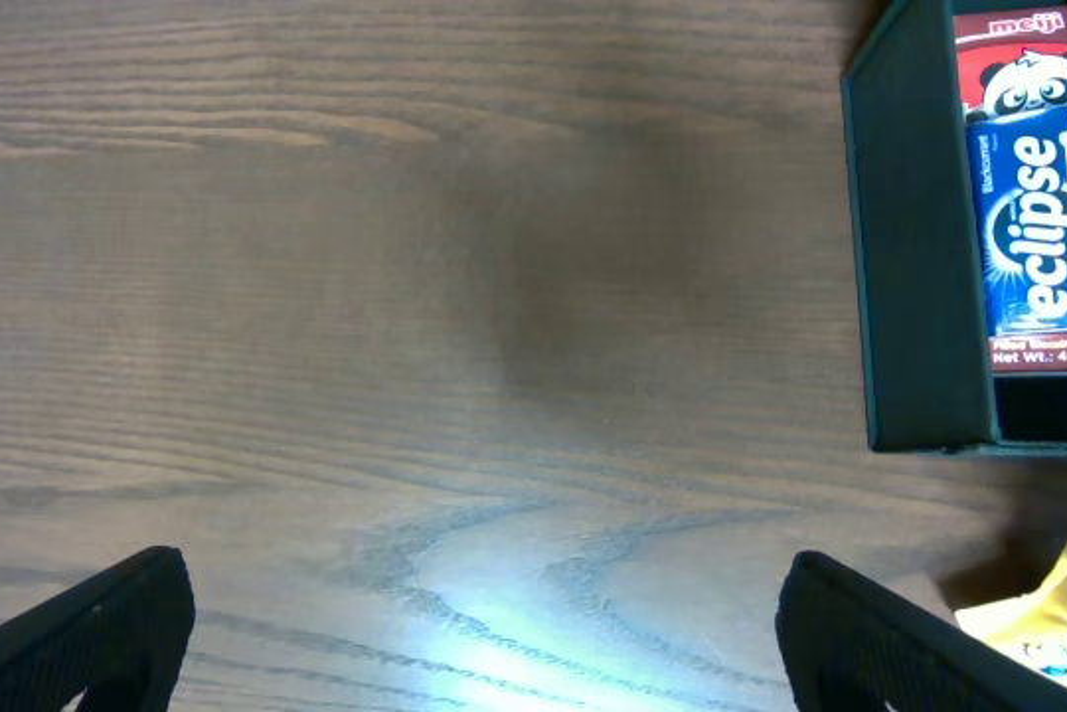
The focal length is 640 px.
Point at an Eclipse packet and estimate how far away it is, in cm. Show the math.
Pixel: (1034, 151)
Edge pixels: (1037, 113), (1037, 370)
Span in the image = 370 - 113 = 257 px
Physical span ~ 9.0 cm
Distance from the camera = focal length * physical span / span in the image = 640 * 9.0 / 257 = 22.4 cm
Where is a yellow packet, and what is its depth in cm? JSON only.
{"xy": [1042, 625], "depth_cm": 24.6}
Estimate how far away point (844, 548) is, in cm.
27.6
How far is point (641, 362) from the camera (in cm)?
30.1
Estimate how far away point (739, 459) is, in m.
0.288
